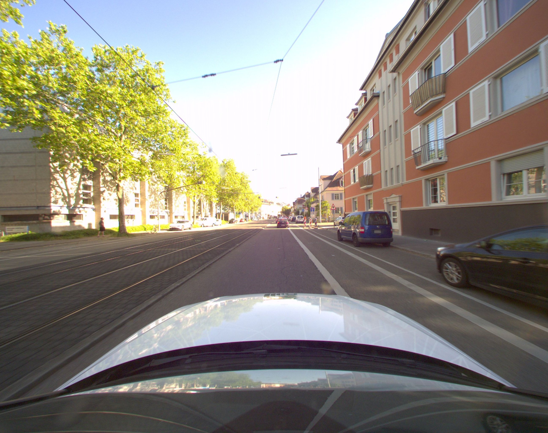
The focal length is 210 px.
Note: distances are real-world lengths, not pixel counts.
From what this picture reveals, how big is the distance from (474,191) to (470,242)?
6539 millimetres

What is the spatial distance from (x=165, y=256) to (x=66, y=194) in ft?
65.6

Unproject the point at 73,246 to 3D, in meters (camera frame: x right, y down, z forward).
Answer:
(-13.73, 2.09, 13.76)

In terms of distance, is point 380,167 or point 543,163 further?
point 380,167

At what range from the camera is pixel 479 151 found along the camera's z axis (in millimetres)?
8377

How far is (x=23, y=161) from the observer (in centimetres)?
1839

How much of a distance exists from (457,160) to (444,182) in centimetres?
111

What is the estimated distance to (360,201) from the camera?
20871mm

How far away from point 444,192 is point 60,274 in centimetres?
1520

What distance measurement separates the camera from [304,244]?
11.3 m

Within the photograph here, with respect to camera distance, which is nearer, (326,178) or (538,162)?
(538,162)

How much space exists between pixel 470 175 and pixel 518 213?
7.78 feet

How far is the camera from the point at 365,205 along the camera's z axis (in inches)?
774

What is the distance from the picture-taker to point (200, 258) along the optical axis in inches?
287

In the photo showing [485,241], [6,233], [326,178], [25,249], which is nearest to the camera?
[485,241]

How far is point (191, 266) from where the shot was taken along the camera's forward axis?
20.1 ft

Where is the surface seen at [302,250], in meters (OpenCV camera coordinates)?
(1.10, 1.56, 9.11)

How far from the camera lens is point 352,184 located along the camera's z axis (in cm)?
2290

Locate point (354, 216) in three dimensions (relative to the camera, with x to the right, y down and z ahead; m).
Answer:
(4.01, 0.08, 10.67)

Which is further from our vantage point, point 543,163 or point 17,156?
point 17,156

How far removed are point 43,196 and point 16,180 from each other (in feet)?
9.52

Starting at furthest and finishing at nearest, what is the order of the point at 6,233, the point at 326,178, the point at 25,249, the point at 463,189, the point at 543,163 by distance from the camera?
the point at 326,178, the point at 6,233, the point at 25,249, the point at 463,189, the point at 543,163

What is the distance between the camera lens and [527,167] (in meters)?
6.90
